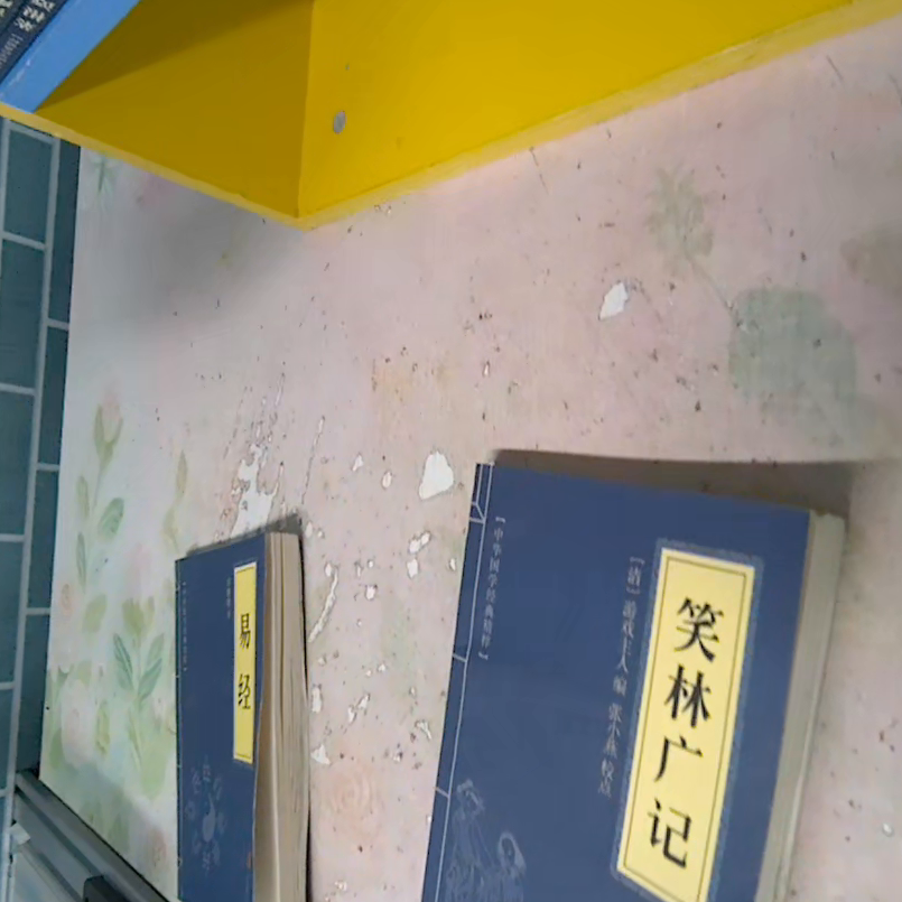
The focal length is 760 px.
Which way should the camera pan to push the blue cover at (217, 782) further from the centre of the view, right or left? Return JSON. Answer: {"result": "right"}
Pulling the book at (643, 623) toward the side edge of the photo it's closest to: left or right? Return JSON. Answer: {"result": "right"}
Which image direction, left or right, takes a centred tool away from the book? Return JSON. Answer: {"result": "left"}
